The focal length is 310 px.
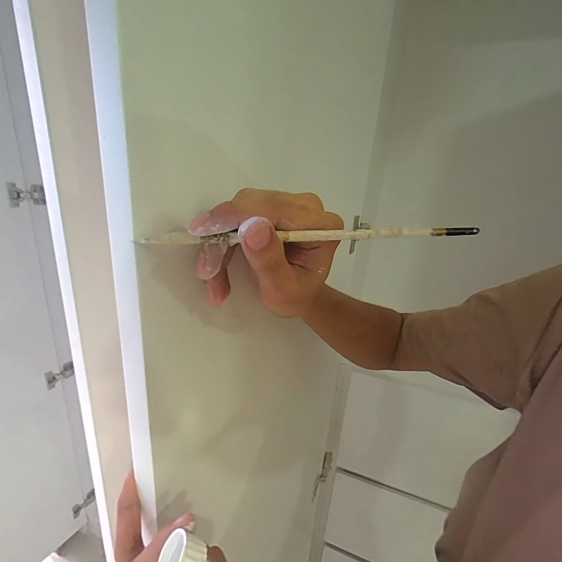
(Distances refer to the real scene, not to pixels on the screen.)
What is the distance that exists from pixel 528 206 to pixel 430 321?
0.997 metres

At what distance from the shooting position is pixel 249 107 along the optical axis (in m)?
0.400

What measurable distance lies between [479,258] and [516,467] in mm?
1140

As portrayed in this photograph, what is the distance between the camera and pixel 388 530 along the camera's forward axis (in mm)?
828

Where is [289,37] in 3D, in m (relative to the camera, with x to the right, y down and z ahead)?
(0.006, -0.212, 0.277)

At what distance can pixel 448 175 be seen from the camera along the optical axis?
1.035m

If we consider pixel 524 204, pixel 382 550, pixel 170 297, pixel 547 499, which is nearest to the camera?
pixel 170 297

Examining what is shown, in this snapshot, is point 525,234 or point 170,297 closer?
point 170,297

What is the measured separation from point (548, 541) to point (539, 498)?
25 millimetres

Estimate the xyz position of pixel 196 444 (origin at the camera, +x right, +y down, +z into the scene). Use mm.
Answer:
(-68, 128, 231)

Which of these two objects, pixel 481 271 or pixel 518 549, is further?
pixel 481 271

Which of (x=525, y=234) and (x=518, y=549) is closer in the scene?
(x=518, y=549)

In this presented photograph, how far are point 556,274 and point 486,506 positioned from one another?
0.686 ft

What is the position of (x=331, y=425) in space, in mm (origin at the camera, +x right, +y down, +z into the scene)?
(126, 380, 789)

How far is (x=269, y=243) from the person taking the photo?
0.488 ft

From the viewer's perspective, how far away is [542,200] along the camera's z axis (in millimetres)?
1055

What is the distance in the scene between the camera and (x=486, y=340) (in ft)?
0.966

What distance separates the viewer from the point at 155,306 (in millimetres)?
169

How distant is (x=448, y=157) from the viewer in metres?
0.972

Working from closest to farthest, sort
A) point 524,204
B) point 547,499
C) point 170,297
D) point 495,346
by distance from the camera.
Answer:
1. point 170,297
2. point 547,499
3. point 495,346
4. point 524,204

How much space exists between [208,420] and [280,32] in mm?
335

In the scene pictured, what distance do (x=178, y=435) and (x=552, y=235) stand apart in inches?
53.98

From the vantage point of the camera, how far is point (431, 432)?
0.815 m
